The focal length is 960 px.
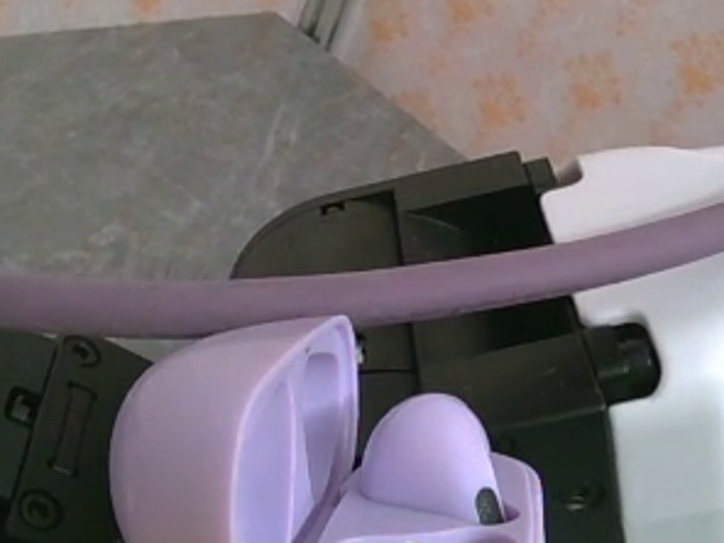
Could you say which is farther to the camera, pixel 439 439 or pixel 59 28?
pixel 59 28

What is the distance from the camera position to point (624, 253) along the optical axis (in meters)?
0.133

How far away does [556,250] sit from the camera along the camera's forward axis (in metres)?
0.131

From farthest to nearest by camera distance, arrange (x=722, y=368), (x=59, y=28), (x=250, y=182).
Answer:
(x=59, y=28) > (x=250, y=182) > (x=722, y=368)

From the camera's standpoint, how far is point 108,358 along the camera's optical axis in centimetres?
18.4

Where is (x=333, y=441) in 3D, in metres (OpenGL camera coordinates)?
(-0.003, -0.017, -0.099)

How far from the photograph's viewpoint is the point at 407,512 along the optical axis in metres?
0.089

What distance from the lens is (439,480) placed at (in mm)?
90

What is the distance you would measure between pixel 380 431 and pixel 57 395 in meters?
0.094

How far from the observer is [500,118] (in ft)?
2.799

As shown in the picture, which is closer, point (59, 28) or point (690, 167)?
point (690, 167)

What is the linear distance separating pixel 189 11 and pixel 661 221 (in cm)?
74.7

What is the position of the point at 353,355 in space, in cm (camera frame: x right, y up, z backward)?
(-0.1, -0.9, -10.2)

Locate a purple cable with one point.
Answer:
(116, 294)

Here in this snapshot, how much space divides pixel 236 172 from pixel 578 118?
307 mm

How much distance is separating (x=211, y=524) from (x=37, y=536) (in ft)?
0.303

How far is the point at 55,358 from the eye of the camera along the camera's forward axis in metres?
0.176

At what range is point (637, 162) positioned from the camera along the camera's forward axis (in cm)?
16.5

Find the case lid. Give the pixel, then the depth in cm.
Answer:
[214, 463], 7.0 cm
